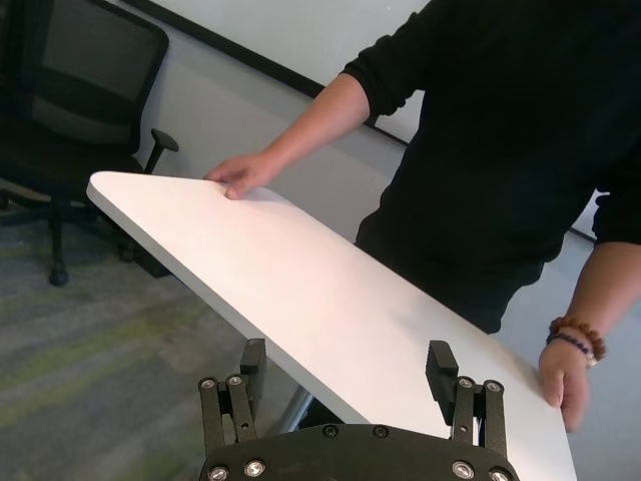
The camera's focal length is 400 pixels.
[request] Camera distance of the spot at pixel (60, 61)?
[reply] 5.2 feet.
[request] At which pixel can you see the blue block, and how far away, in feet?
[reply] Can't see any blue block.
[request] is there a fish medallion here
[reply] Nope.
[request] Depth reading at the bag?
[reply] Bag not visible.
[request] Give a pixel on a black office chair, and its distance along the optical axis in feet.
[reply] (81, 90), 5.3 feet
